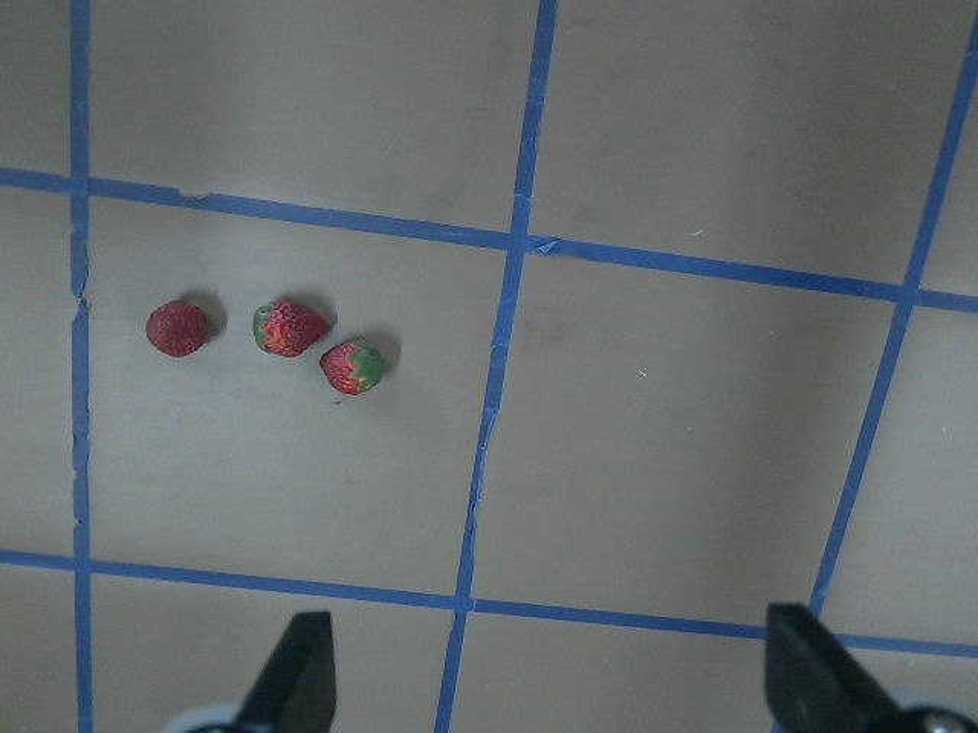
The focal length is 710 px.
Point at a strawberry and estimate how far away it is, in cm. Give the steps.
Location: (286, 327)
Edges: (254, 318), (318, 339)
Size in the image = sqrt((318 - 254)^2 + (339 - 318)^2) = 67 px
Real size: about 3.6 cm
Distance = focal length * real size / size in the image = 710 * 3.6 / 67 = 38.1 cm
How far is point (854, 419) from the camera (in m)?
0.440
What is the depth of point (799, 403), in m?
0.436
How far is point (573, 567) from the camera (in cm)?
46.1
